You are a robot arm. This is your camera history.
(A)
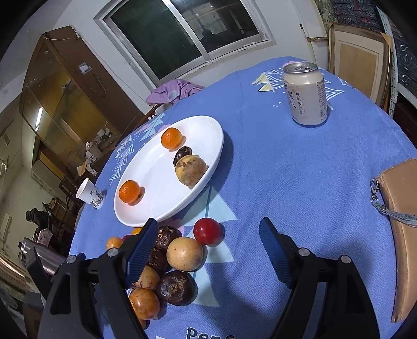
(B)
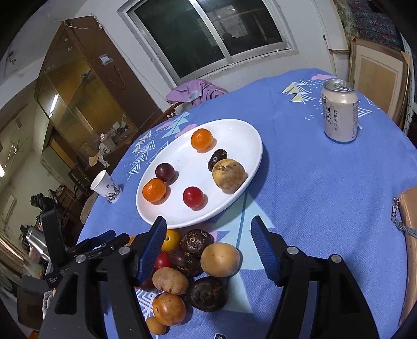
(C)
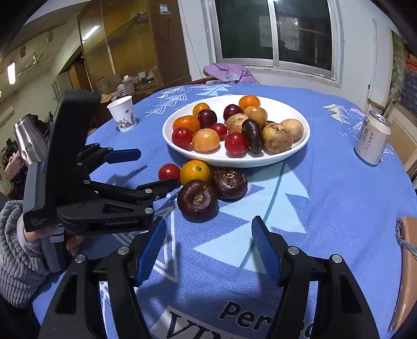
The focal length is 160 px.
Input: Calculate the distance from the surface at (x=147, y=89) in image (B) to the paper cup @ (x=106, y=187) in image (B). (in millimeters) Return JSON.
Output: {"value_mm": 1308}
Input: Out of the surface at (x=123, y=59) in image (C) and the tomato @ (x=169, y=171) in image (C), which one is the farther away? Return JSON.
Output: {"value": "surface at (x=123, y=59) in image (C)"}
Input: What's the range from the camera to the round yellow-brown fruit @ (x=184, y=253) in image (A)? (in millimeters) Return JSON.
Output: {"value_mm": 157}
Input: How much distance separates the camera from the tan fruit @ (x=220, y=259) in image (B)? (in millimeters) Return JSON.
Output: {"value_mm": 152}
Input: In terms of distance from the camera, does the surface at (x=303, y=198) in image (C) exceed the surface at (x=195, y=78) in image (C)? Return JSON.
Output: {"value": false}
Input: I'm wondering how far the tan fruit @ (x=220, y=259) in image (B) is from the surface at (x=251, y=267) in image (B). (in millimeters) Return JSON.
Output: {"value_mm": 38}
